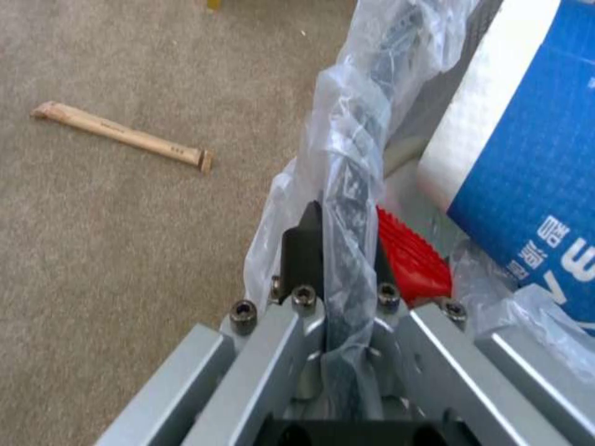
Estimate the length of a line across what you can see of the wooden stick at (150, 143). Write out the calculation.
Real size ≈ 25.7 cm
Endpoints: (39, 106), (211, 163)
Size in pixels = √((211 - 39)² + (163 - 106)²) = 181 px
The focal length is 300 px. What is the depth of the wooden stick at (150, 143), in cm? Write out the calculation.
Depth = focal length × real size / size in pixels = 300 × 25.7 / 181 = 42.6 cm
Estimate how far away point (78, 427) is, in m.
0.311
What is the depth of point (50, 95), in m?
0.461
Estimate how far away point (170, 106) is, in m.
0.497
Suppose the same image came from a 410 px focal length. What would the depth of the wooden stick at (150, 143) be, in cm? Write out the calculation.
Depth = focal length × real size / size in pixels = 410 × 25.7 / 181 = 58.2 cm
